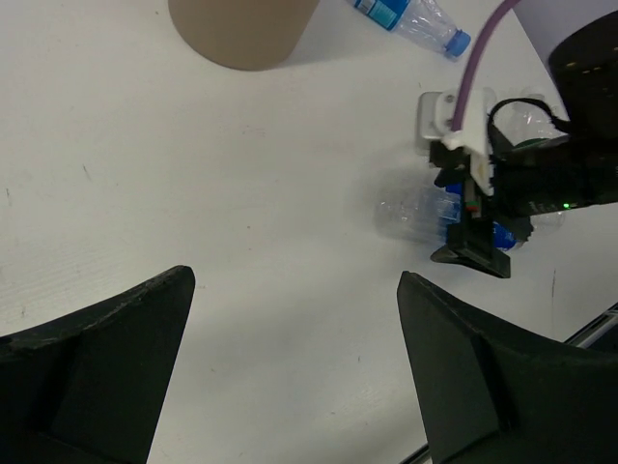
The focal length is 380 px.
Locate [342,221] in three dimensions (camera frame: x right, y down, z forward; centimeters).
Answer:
(3.8, -1.6, 43.4)

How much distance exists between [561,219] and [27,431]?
65.7 cm

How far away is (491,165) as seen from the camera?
0.296m

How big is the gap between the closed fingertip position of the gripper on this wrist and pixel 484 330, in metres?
0.079

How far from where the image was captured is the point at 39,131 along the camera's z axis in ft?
1.148

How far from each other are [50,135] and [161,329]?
32.7 cm

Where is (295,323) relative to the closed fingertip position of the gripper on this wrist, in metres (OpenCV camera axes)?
(-0.007, 0.072, 0.235)

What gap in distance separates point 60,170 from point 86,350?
0.334 m

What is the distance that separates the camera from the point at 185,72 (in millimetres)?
417

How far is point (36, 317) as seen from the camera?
31.1 centimetres

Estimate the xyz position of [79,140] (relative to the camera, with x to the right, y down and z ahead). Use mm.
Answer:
(-220, -91, 360)

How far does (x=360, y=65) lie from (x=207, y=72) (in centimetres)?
20.7

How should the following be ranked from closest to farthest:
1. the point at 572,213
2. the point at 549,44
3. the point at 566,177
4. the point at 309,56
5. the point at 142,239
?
1. the point at 566,177
2. the point at 142,239
3. the point at 309,56
4. the point at 572,213
5. the point at 549,44

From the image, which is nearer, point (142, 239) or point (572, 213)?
point (142, 239)

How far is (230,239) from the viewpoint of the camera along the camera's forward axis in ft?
1.261

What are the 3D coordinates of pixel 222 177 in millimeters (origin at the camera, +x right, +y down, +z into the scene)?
(-91, -61, 399)

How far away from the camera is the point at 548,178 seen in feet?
0.915

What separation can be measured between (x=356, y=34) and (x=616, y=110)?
1.244 ft

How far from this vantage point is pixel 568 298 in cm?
52.5

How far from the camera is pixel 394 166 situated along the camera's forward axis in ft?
1.576

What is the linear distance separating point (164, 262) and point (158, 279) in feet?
0.807

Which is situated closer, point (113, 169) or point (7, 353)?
point (7, 353)

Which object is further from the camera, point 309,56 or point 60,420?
point 309,56

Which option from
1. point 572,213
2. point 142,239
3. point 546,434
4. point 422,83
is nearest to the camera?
point 546,434

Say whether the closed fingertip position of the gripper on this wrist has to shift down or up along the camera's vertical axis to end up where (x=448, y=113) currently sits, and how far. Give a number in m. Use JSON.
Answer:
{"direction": "up", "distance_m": 0.100}

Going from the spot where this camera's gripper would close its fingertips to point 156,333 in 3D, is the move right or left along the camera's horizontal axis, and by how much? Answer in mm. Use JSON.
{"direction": "left", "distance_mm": 41}

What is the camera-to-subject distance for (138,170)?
14.63 inches
